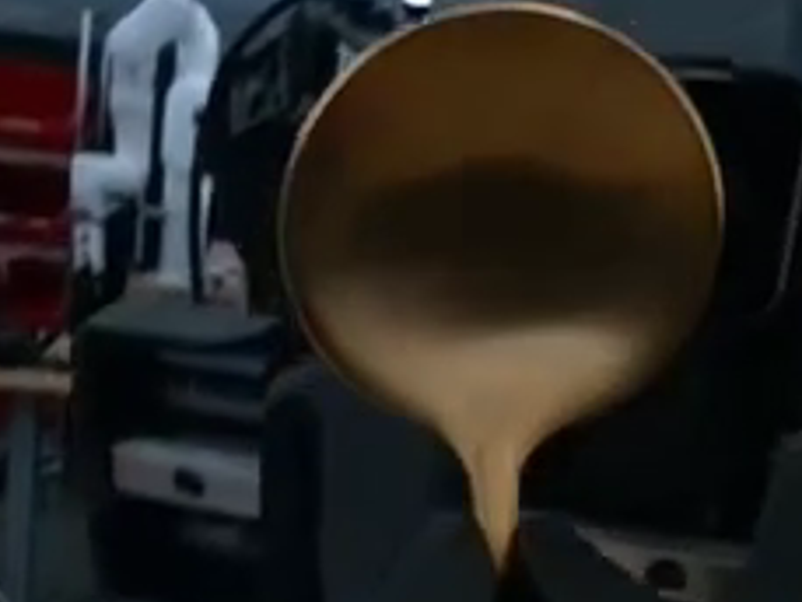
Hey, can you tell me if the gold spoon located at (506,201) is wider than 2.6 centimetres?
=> yep
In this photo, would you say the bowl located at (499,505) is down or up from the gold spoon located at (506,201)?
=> down
